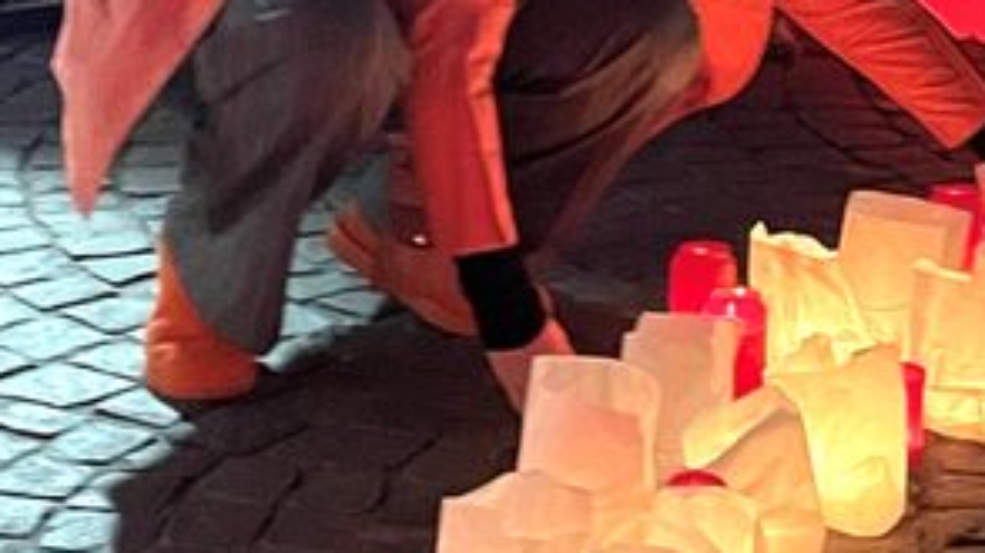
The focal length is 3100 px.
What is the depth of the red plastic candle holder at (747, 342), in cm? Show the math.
Edges: (730, 286), (760, 389)
Physical size ≈ 13.0 cm
Apparent size = √((760 − 730)² + (389 − 286)²) = 107 px
Distance = focal length × physical size / apparent size = 3100 × 13.0 / 107 = 376.6 cm
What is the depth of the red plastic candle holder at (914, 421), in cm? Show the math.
Edges: (912, 360), (918, 463)
Physical size ≈ 12.3 cm
Apparent size = √((918 − 912)² + (463 − 360)²) = 103 px
Distance = focal length × physical size / apparent size = 3100 × 12.3 / 103 = 370.2 cm
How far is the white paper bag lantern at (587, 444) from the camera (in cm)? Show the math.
Edges: (607, 359), (607, 534)
Physical size ≈ 18.3 cm
Apparent size = 534 − 359 = 175 px
Distance = focal length × physical size / apparent size = 3100 × 18.3 / 175 = 324.2 cm
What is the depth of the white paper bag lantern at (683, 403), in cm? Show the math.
Edges: (661, 313), (661, 482)
Physical size ≈ 18.6 cm
Apparent size = 482 − 313 = 169 px
Distance = focal length × physical size / apparent size = 3100 × 18.6 / 169 = 341.2 cm
